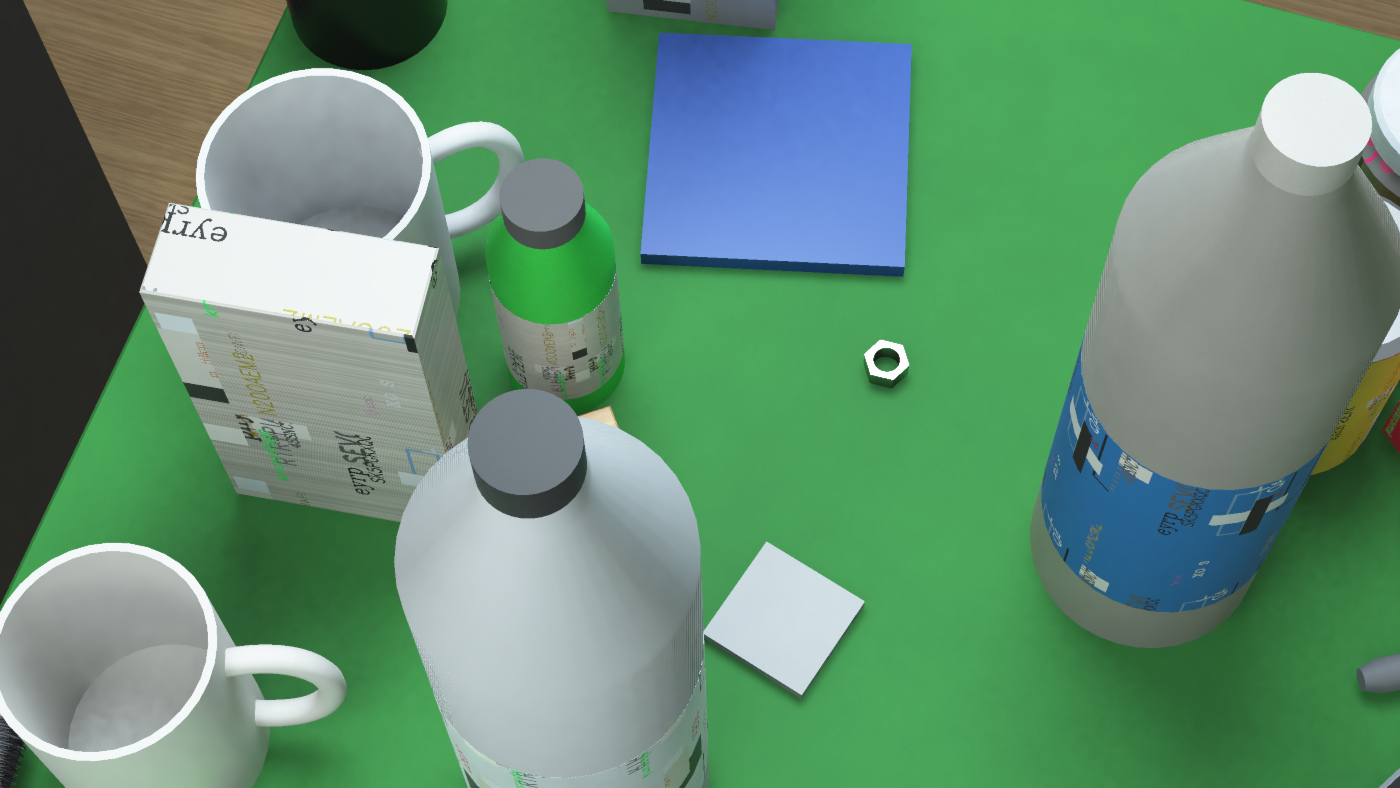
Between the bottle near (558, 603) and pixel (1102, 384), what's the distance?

approximately 8.5 inches

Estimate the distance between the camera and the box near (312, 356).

approximately 32.1 inches

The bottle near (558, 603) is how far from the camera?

approximately 25.5 inches

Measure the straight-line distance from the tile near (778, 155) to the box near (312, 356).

approximately 10.4 inches

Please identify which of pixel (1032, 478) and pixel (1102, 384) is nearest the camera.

pixel (1102, 384)

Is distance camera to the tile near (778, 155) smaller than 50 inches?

yes

